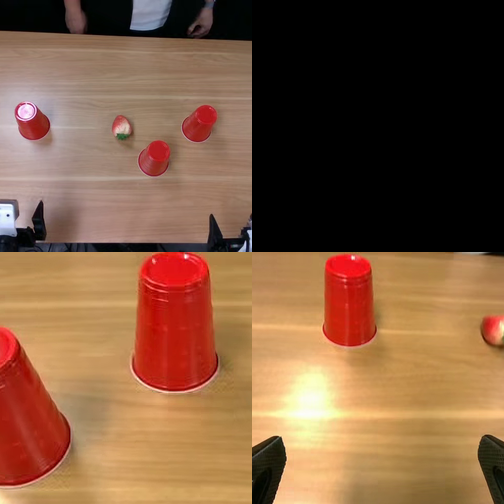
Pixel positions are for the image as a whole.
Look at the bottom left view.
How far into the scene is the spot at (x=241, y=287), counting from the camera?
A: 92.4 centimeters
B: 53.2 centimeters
B
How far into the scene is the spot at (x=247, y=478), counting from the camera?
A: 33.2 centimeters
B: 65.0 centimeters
A
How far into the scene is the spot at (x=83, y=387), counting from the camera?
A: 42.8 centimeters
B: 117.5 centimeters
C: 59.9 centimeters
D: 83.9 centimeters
A
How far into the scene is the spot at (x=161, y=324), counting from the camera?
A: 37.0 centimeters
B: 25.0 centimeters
A
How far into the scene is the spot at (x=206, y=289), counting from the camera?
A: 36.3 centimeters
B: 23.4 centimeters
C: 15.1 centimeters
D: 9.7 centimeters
A
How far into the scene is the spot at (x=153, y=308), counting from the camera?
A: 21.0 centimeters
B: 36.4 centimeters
B
